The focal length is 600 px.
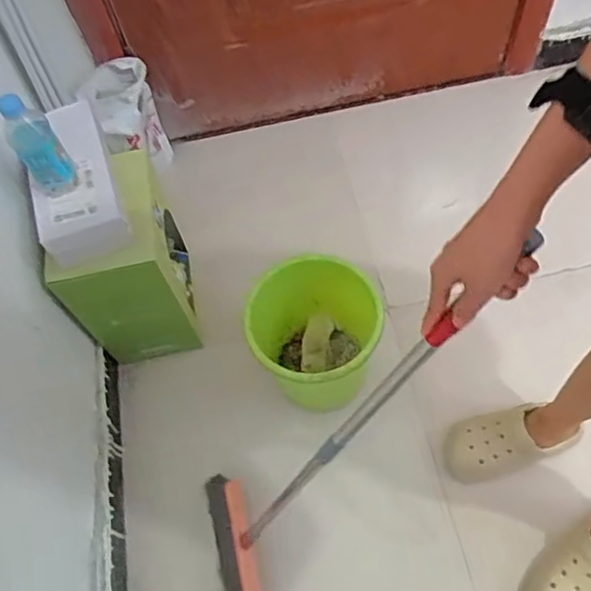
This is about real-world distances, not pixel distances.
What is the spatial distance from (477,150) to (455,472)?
0.84 meters

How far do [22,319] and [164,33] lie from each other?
2.397 ft

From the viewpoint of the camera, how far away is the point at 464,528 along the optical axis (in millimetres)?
1081

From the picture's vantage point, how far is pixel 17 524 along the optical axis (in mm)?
930

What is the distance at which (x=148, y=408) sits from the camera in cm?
124.3

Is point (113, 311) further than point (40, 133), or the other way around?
point (113, 311)

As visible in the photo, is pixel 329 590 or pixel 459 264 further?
pixel 329 590

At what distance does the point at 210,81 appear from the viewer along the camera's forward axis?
145.8cm

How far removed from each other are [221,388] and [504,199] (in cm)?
94.2

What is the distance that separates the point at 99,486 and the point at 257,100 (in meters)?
0.99

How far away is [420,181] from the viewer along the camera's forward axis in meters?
1.54

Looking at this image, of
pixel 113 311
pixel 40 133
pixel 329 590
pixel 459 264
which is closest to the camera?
pixel 459 264

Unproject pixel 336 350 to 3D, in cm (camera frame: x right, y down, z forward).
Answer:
(8.6, 11.5, 125.2)

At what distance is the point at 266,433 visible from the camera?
1.22 meters

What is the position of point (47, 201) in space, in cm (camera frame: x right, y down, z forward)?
(-38.7, -14.7, 94.0)

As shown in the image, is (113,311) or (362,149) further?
(362,149)

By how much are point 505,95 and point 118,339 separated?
46.13 inches

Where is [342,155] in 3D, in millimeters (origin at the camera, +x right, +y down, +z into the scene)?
(125, -370, 1586)

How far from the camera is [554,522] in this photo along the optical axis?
106.5cm

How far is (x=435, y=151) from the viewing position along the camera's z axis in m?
1.57

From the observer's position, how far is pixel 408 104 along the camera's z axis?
1620mm

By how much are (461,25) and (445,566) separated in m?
1.23

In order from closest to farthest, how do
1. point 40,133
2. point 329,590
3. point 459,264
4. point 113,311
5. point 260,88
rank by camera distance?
point 459,264 → point 40,133 → point 329,590 → point 113,311 → point 260,88
